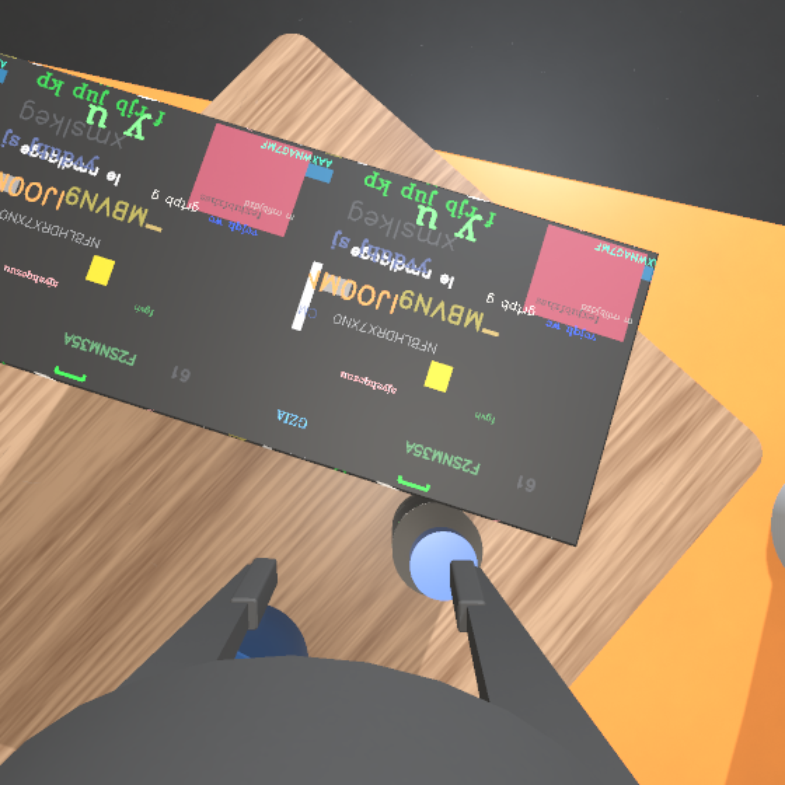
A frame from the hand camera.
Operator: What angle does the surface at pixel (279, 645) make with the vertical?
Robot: approx. 2°
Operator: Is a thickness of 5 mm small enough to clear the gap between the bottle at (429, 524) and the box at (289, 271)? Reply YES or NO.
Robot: YES
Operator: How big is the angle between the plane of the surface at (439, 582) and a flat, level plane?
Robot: approx. 0°
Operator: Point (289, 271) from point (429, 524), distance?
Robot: approx. 141 mm
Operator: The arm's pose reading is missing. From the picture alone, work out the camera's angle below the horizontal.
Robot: approx. 85°
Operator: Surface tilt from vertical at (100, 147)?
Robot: approx. 90°
